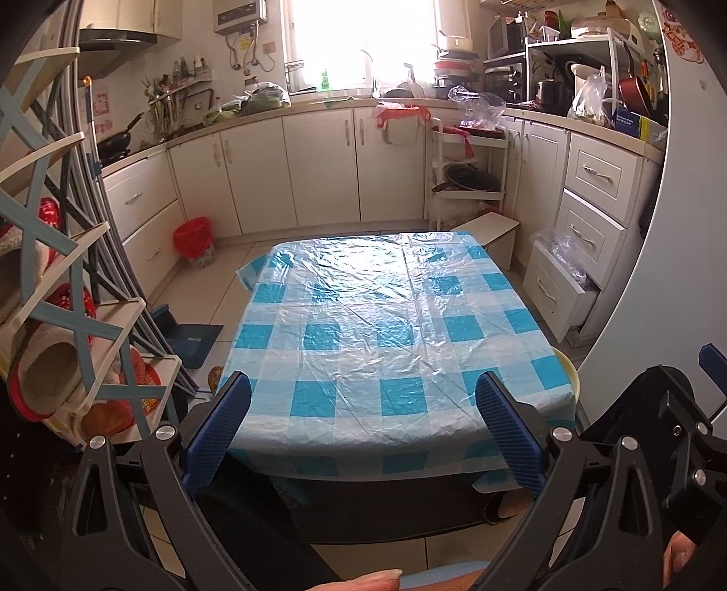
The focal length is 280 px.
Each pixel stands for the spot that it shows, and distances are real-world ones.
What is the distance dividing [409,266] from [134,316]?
1.767ft

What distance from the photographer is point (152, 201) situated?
1.149 metres

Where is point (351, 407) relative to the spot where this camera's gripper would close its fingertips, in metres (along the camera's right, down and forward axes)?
(-0.012, 0.100, 0.191)

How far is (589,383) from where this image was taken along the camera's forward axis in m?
0.548

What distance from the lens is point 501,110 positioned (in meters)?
0.901

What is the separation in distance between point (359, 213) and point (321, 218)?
0.225m

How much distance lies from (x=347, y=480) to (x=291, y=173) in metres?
1.452

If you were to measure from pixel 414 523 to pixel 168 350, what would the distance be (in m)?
0.826

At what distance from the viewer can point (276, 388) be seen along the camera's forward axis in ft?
1.133

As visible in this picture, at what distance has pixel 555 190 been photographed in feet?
2.688

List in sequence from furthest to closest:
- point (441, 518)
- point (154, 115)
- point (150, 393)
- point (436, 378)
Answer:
point (154, 115)
point (441, 518)
point (150, 393)
point (436, 378)

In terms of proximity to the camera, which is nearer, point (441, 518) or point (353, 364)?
point (353, 364)

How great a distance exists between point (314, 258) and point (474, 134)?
0.992 meters

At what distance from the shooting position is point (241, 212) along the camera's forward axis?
59.52 inches

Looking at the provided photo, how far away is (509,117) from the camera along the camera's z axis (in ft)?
3.273

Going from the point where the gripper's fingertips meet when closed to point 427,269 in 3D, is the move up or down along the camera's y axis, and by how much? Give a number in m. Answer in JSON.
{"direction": "up", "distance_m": 0.087}

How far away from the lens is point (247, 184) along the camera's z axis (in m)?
1.410

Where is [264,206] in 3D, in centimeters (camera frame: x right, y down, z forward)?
(-56.2, -51.7, 149.8)

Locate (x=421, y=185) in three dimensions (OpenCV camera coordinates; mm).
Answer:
(332, -606, 1440)

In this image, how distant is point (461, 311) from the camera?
0.447 meters

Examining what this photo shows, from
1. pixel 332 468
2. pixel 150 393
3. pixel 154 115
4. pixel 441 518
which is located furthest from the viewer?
pixel 154 115

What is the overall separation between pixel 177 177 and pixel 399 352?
168.6cm

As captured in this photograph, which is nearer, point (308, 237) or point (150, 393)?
point (150, 393)

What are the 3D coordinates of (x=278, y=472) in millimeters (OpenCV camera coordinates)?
(-112, 239, 312)

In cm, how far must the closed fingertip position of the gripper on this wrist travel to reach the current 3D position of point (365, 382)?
23.3

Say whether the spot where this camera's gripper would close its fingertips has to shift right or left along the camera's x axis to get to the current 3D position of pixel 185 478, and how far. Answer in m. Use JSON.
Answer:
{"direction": "left", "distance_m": 0.049}

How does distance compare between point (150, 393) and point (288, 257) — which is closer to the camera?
point (150, 393)
